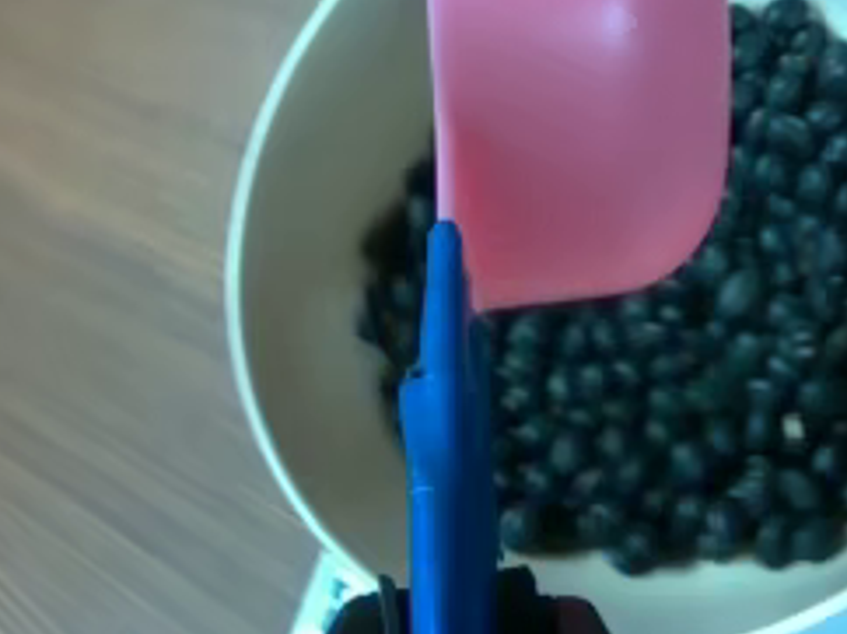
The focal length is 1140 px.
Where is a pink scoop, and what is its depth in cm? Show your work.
Location: (579, 29)
Edges: (432, 36), (726, 36)
Apparent size = 726 − 432 = 294 px
Real size ≈ 3.3 cm
Depth = focal length × real size / apparent size = 1140 × 3.3 / 294 = 12.8 cm
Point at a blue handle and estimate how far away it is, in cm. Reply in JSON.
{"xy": [446, 383], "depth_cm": 8.9}
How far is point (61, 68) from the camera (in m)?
0.461
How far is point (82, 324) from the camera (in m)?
0.408
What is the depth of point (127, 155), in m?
0.425
